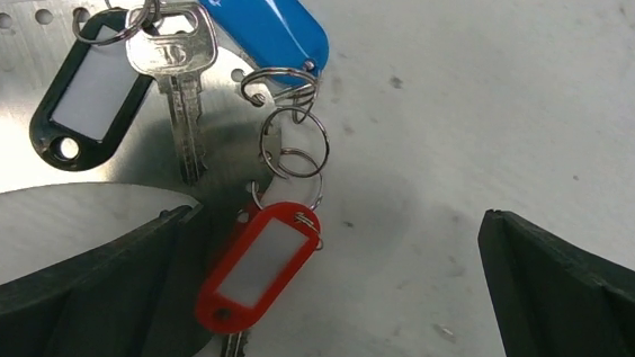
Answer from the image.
Prompt: How should the gripper move laterally to back off from the red-tagged key at (275, 244): to the right or to the left?
A) right B) left
Response: A

Prompt: Relative to the black-tagged key at (96, 92), is the gripper on the right or the left in this photo?
A) right B) left
Response: A

Prompt: To get to the blue-tagged key at (259, 11), what vertical direction in the photo does the black-tagged key at (96, 92) need to move in?
A) down B) up
Response: B

Prompt: So, are my fingers currently right of the blue-tagged key at (259, 11)?
A) Yes B) No
Response: A

